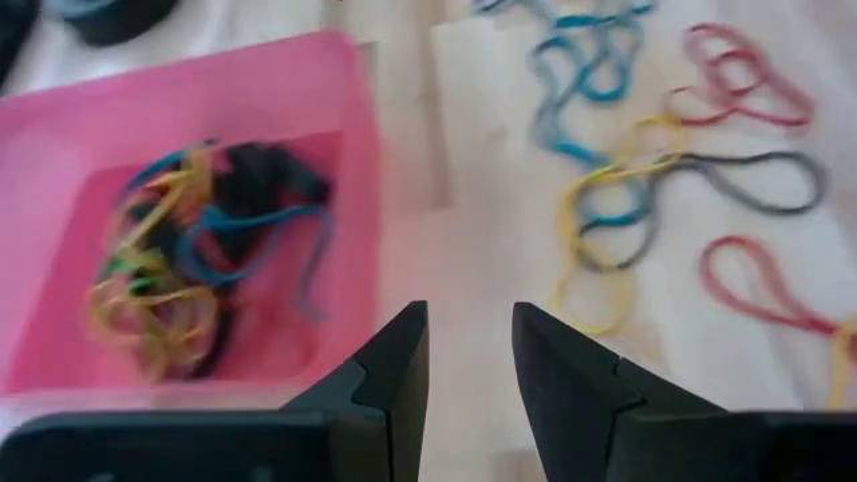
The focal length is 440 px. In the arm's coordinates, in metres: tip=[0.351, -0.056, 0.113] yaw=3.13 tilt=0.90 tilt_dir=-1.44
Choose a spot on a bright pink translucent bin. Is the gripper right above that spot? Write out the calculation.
Bright pink translucent bin: at (275, 93)
Spot straight below the gripper: (496, 403)
Offset right in the picture: about -0.121 m
Offset up in the picture: about 0.182 m
Picture right, in the arm's axes = (cos(yaw), sin(yaw)) = (cos(3.13), sin(3.13)) = (-1.000, 0.012)
Picture up, in the arm's axes = (-sin(yaw), cos(yaw)) = (-0.012, -1.000)
Move = offset right * picture right + offset up * picture up = -0.121 * (-1.000, 0.012) + 0.182 * (-0.012, -1.000) = (0.119, -0.183) m
Target = tip + move = (0.351, -0.056) + (0.119, -0.183) = (0.470, -0.239) m
Distance to move = sqrt(0.119^2 + (-0.183)^2) = 0.218 m
Lined up (within 0.02 m)? 0.218 >= 0.02, so no
